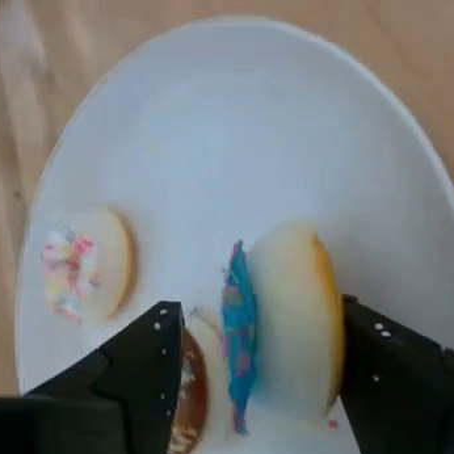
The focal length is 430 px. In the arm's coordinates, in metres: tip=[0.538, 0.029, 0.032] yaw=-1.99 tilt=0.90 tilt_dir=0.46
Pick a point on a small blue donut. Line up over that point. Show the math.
Small blue donut: at (270, 328)
Spot straight below the gripper: (255, 310)
Error right in the image: about 0.008 m
Error up in the image: about -0.004 m
Image right, in the arm's axes = (cos(yaw), sin(yaw)) = (cos(-1.99), sin(-1.99)) = (-0.407, -0.913)
Image up, in the arm's axes = (-sin(yaw), cos(yaw)) = (0.913, -0.407)
Move = error right * image right + error up * image up = 0.008 * (-0.407, -0.913) + (-0.004) * (0.913, -0.407) = (-0.007, -0.006) m
Target = tip + move = (0.538, 0.029) + (-0.007, -0.006) = (0.531, 0.023) m
Distance to move = sqrt((-0.007)^2 + (-0.006)^2) = 0.009 m
Lined up before moving (within 0.02 m)? 0.009 < 0.02, so yes
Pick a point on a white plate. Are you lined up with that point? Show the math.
White plate: at (318, 143)
Spot straight below the gripper: (255, 310)
Error right in the image: about 0.012 m
Error up in the image: about 0.046 m
Image right, in the arm's axes = (cos(yaw), sin(yaw)) = (cos(-1.99), sin(-1.99)) = (-0.407, -0.913)
Image up, in the arm's axes = (-sin(yaw), cos(yaw)) = (0.913, -0.407)
Move = error right * image right + error up * image up = 0.012 * (-0.407, -0.913) + 0.046 * (0.913, -0.407) = (0.037, -0.030) m
Target = tip + move = (0.538, 0.029) + (0.037, -0.030) = (0.575, -0.001) m
Distance to move = sqrt(0.037^2 + (-0.030)^2) = 0.048 m
Lined up (within 0.02 m)? 0.048 >= 0.02, so no
